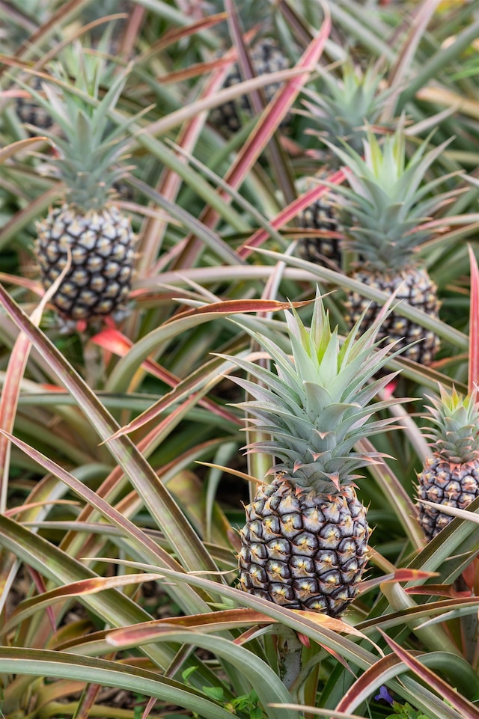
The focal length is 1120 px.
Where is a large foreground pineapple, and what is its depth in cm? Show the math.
Pixel: (310, 464)
Edge pixels: (299, 608), (319, 298)
Size in pixels = √((319 − 299)² + (608 − 298)²) = 311 px
Actual size ≈ 29.5 cm
Depth = focal length × actual size ÷ size in pixels = 1120 × 29.5 ÷ 311 = 106.2 cm
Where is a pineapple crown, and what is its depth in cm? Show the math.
Pixel: (318, 400)
Edge pixels: (307, 490), (318, 292)
Size in pixels = √((318 − 307)² + (490 − 292)²) = 198 px
Actual size ≈ 18.7 cm
Depth = focal length × actual size ÷ size in pixels = 1120 × 18.7 ÷ 198 = 105.8 cm
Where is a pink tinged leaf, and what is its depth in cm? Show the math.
Pixel: (272, 119)
Edge pixels: (191, 242), (330, 18)
Size in pixels = √((330 − 191)² + (242 − 18)²) = 264 px
Actual size ≈ 40.3 cm
Depth = focal length × actual size ÷ size in pixels = 1120 × 40.3 ÷ 264 = 171.0 cm
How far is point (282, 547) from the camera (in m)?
1.056
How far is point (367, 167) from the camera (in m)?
1.416
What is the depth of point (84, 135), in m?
1.440
